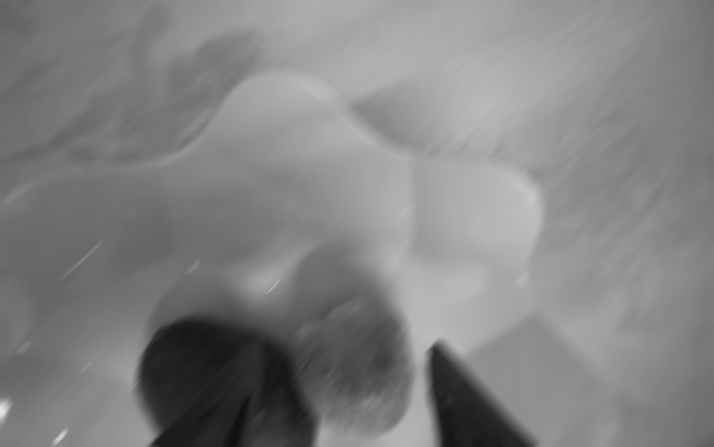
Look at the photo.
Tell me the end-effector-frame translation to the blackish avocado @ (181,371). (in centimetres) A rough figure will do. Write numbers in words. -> Left seven centimetres, down one centimetre, forward one centimetre
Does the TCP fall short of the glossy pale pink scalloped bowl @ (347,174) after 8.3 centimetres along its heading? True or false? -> False
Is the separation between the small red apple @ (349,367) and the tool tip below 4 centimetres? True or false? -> True
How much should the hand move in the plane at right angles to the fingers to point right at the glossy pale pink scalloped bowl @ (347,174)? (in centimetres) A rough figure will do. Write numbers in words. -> Right zero centimetres, up five centimetres
